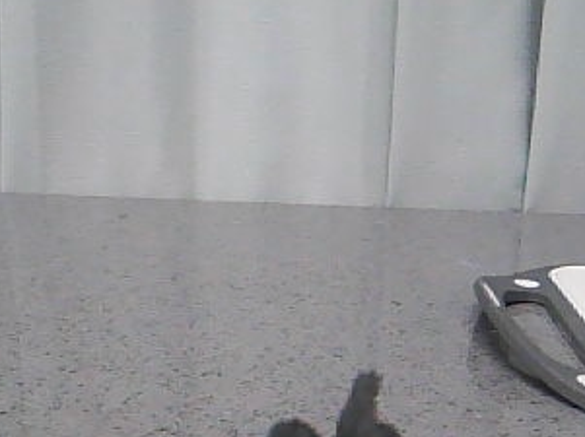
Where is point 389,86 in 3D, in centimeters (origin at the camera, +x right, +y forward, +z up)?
(7.8, 76.4, 10.5)

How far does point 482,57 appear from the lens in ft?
2.483

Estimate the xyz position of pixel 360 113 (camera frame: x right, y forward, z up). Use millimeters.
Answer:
(55, 770, 84)

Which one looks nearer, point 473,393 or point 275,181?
point 473,393

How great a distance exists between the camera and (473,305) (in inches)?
21.50

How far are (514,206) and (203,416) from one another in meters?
0.461

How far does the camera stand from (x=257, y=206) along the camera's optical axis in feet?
2.551

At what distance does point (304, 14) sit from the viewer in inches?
29.56

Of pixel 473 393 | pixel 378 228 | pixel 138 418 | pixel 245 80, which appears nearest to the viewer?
pixel 138 418

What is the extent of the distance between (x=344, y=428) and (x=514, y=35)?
67.9 centimetres

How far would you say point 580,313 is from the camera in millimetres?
515

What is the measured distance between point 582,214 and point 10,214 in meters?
0.453

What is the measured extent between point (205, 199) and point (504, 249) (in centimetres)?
25.8

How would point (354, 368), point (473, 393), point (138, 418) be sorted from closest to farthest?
point (138, 418)
point (473, 393)
point (354, 368)

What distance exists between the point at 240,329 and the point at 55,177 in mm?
348

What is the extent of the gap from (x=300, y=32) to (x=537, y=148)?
0.699 ft

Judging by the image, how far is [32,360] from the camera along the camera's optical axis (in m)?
0.451

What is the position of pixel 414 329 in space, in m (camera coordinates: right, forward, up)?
(0.065, 0.504, -0.059)

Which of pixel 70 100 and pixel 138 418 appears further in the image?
pixel 70 100

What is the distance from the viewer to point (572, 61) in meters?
0.752

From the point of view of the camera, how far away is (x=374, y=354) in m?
0.469

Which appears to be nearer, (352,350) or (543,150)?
(352,350)

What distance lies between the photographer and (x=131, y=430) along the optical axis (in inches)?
15.10
